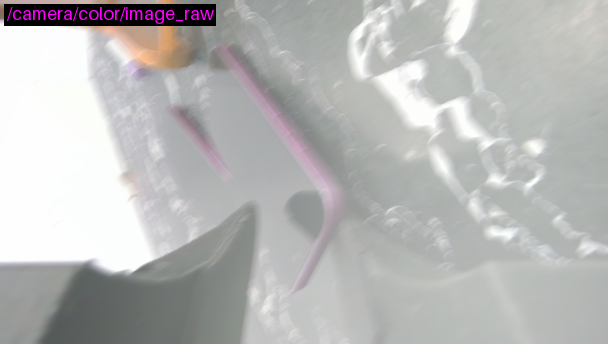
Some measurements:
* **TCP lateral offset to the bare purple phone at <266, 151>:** left 0.015 meters
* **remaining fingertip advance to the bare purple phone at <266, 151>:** 0.033 meters
